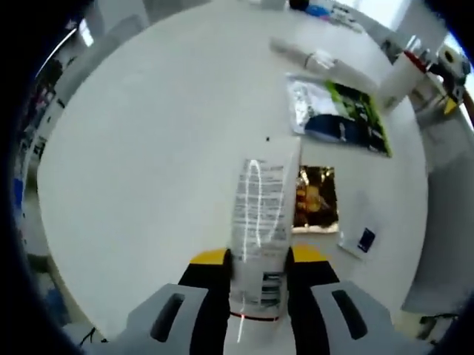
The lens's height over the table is 0.135 m.
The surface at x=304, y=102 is 0.000 m above the table.
